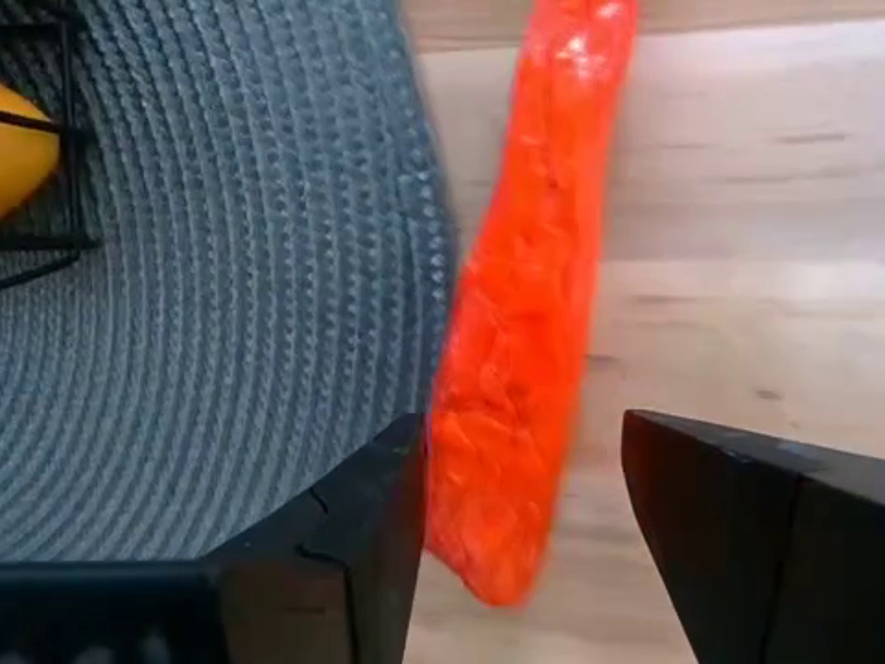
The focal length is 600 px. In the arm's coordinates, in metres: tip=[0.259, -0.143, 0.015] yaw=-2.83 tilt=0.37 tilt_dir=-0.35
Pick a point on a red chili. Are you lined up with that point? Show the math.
Red chili: pixel (526, 332)
Going straight down, the gripper lands at: (533, 433)
Gap right in the image ≈ -0.002 m
Gap up in the image ≈ 0.019 m
Image right, in the arm's axes = (cos(yaw), sin(yaw)) = (cos(-2.83), sin(-2.83)) = (-0.952, -0.307)
Image up, in the arm's axes = (-sin(yaw), cos(yaw)) = (0.307, -0.952)
Move = gap right × image right + gap up × image up = -0.002 × (-0.952, -0.307) + 0.019 × (0.307, -0.952) = (0.008, -0.017) m
New position = tip + move = (0.259, -0.143) + (0.008, -0.017) = (0.267, -0.160) m
Distance to move = √(0.008² + (-0.017)²) = 0.019 m
Lined up (within 0.02 m)? 0.019 < 0.02, so yes
